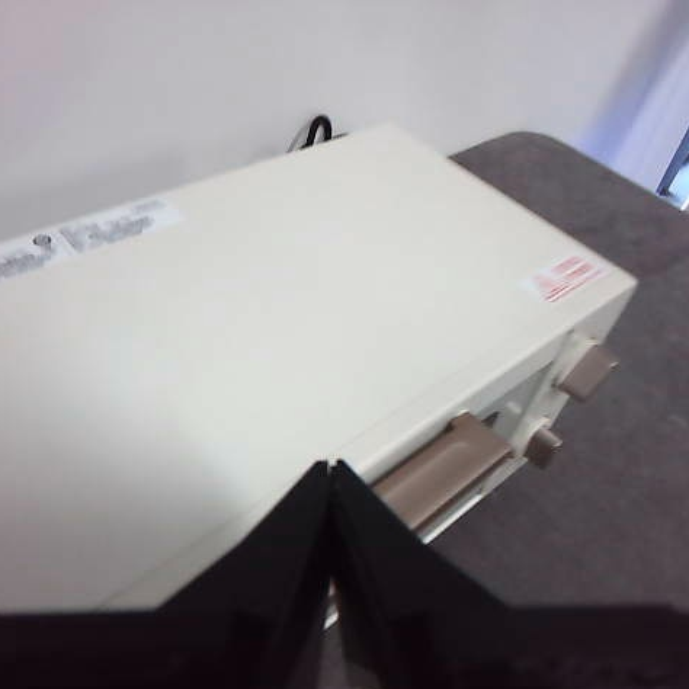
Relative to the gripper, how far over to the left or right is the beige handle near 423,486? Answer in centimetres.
right by 4 cm

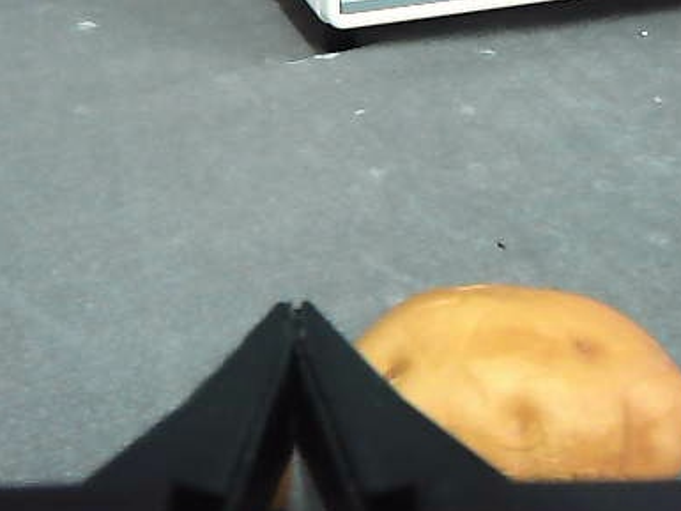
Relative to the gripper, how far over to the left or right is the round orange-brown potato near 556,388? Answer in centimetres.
right by 6 cm

